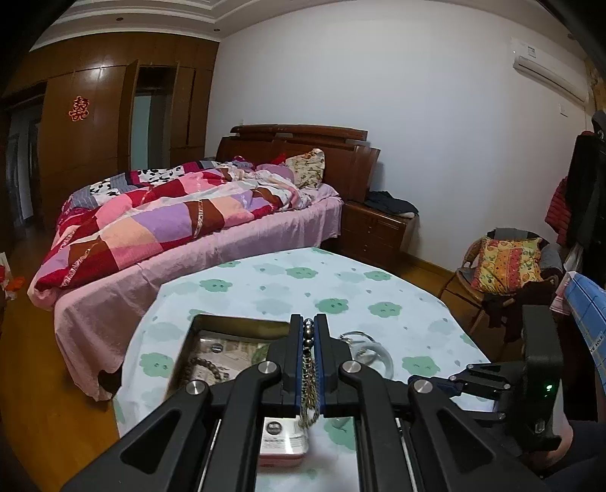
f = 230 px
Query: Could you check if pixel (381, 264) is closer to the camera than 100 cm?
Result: No.
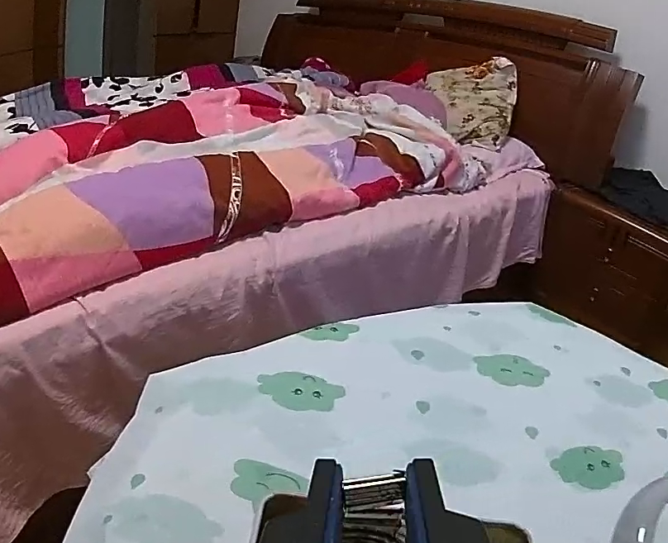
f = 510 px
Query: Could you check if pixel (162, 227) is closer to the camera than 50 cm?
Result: No.
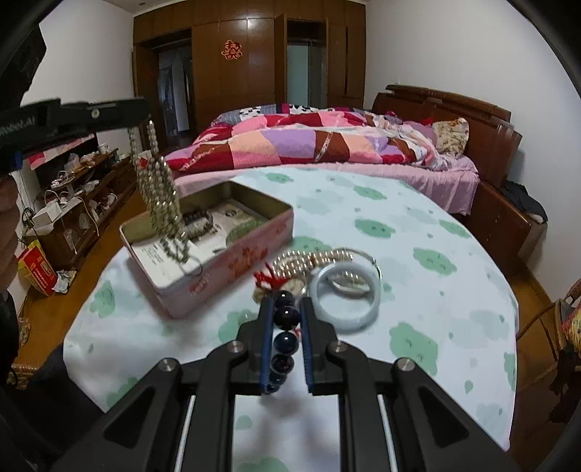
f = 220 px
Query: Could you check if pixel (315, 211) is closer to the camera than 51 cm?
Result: Yes.
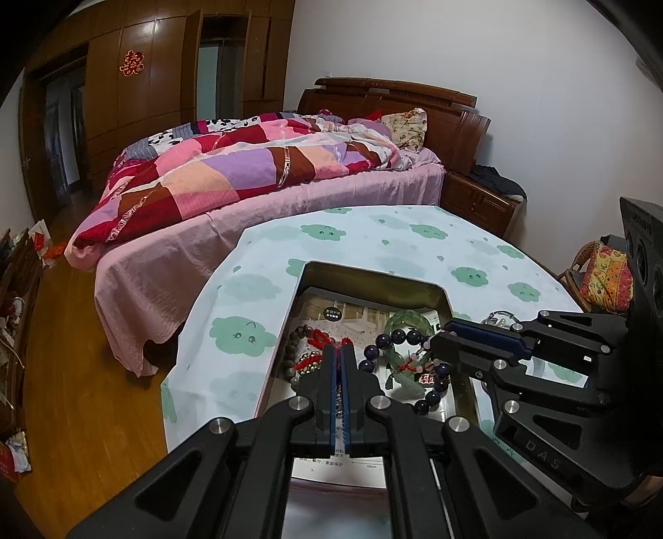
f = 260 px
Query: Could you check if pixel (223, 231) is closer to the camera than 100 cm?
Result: Yes.
